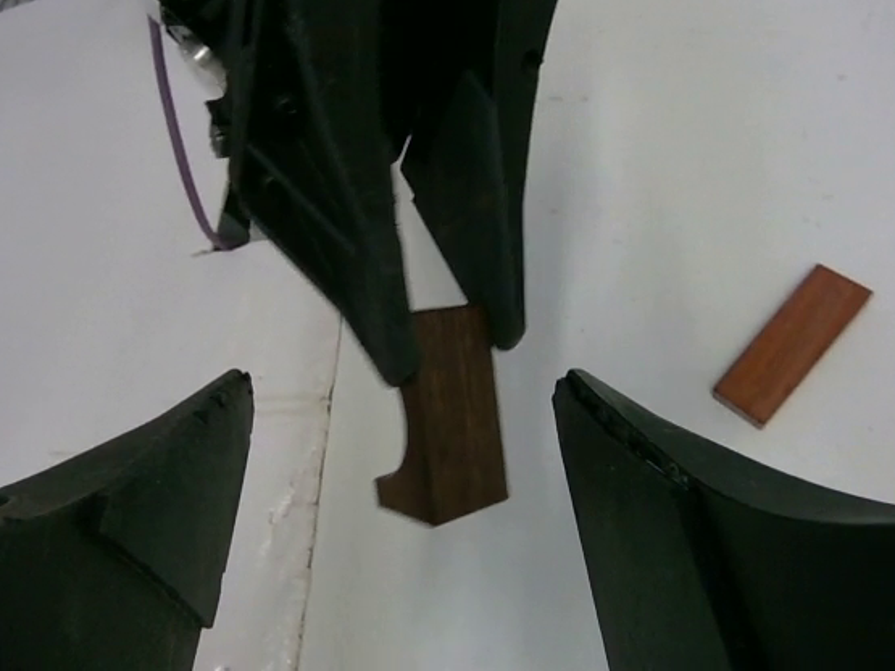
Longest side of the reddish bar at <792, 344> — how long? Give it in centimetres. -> 9.0 centimetres
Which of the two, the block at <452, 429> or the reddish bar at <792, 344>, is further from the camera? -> the reddish bar
